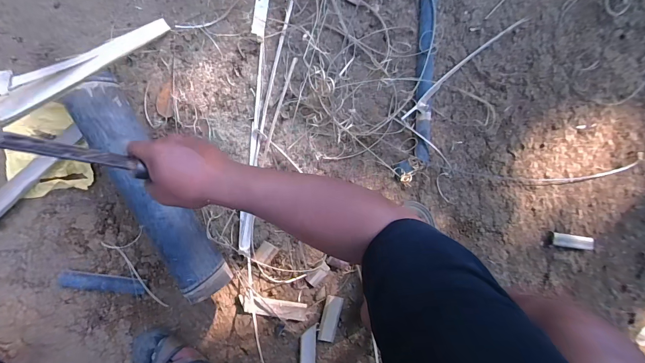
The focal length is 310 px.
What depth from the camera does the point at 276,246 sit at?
0.673 metres

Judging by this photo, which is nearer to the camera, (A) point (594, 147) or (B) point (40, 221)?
(B) point (40, 221)

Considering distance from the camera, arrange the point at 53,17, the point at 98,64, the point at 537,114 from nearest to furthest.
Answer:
the point at 98,64 → the point at 53,17 → the point at 537,114

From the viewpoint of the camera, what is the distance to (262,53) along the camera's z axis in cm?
64.1

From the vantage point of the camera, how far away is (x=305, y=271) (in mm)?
680

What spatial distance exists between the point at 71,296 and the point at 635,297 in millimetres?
1374

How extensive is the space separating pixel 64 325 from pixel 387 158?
2.528ft

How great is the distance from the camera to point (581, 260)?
75.9 cm

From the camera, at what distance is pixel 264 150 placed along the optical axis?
0.650 meters

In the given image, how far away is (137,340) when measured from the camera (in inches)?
26.18

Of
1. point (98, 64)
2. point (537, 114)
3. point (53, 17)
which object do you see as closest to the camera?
point (98, 64)

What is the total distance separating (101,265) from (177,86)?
0.405 meters

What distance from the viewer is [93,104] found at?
21.00 inches

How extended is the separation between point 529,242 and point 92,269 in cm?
97.2

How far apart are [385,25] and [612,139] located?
0.615 m

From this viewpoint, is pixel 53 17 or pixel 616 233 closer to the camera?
pixel 53 17

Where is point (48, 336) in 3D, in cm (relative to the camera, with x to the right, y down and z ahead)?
(-57.2, 32.4, 64.6)

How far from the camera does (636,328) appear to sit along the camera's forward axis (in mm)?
851

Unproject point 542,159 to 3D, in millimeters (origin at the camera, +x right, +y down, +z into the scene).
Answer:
(512, -51, 721)

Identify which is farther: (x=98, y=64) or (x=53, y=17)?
(x=53, y=17)

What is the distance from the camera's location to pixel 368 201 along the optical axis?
1.165 feet

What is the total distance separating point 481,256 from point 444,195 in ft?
0.565

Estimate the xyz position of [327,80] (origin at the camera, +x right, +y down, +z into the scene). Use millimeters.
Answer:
(9, -197, 607)
